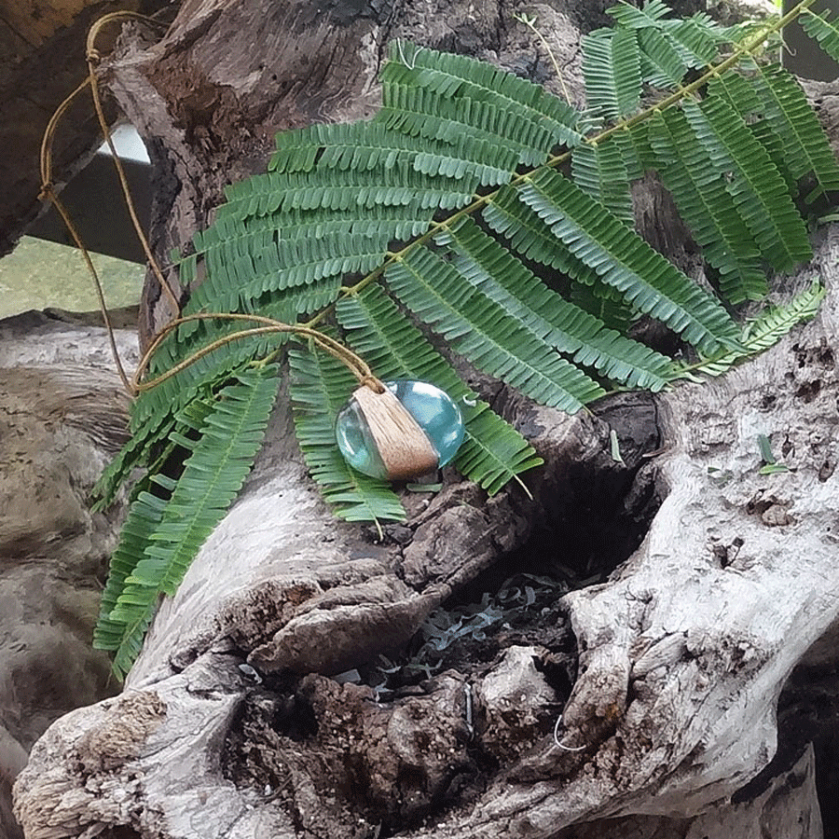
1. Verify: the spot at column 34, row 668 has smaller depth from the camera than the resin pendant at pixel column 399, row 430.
no
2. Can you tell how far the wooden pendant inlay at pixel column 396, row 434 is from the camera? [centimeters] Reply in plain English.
The depth of the wooden pendant inlay at pixel column 396, row 434 is 43.4 centimeters.
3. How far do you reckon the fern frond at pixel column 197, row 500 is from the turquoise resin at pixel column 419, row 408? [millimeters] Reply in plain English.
The fern frond at pixel column 197, row 500 and the turquoise resin at pixel column 419, row 408 are 77 millimeters apart.
